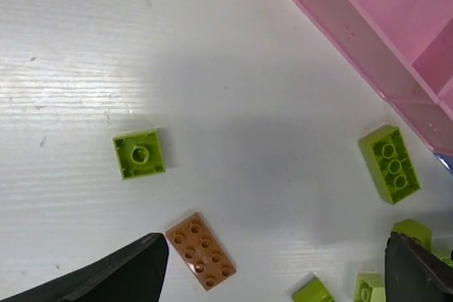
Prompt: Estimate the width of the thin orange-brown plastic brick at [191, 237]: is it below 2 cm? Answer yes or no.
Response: no

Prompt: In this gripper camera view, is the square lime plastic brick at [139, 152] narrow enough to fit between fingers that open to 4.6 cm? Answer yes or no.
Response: yes

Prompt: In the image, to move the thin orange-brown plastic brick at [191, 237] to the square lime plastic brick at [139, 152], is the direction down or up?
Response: up

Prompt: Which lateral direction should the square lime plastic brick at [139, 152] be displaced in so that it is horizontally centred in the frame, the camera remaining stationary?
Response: right

